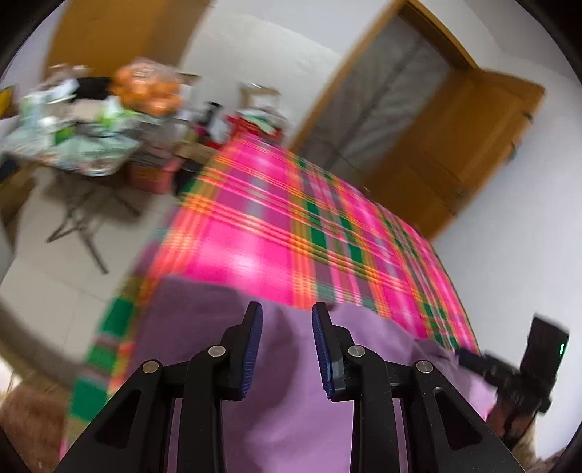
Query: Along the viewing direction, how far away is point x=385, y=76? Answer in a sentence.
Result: Relative to the camera, point x=385, y=76 sits at a depth of 127.3 centimetres.
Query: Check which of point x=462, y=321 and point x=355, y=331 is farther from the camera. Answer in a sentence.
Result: Ranking point x=462, y=321 and point x=355, y=331 by depth, the farther comes out as point x=462, y=321.
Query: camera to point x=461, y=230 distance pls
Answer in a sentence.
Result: From the viewpoint of this photo, point x=461, y=230 is 112.4 centimetres away.
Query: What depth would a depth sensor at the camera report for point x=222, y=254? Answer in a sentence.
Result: Looking through the camera, point x=222, y=254 is about 23.2 centimetres away.
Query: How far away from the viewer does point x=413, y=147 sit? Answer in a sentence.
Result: Point x=413, y=147 is at a depth of 143.6 centimetres.
